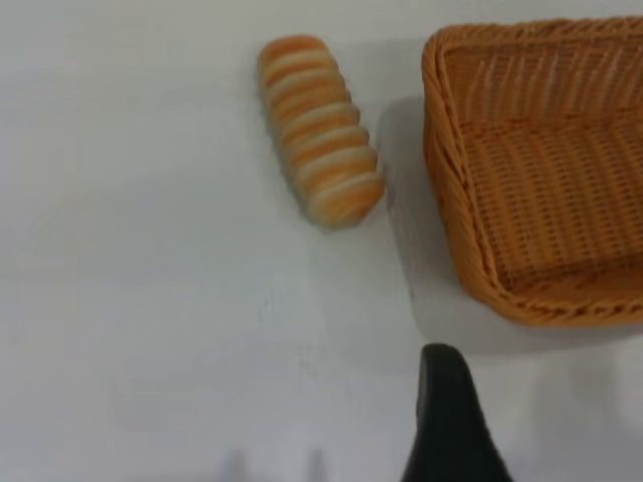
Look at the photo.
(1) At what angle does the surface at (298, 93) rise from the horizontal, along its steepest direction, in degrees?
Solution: about 18 deg
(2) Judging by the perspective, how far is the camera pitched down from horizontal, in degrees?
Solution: about 67 deg
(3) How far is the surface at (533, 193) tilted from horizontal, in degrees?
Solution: about 2 deg
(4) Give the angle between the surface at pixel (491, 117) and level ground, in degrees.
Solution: about 61 deg
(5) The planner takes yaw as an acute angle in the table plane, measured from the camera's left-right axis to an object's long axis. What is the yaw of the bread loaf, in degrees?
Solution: about 72 deg
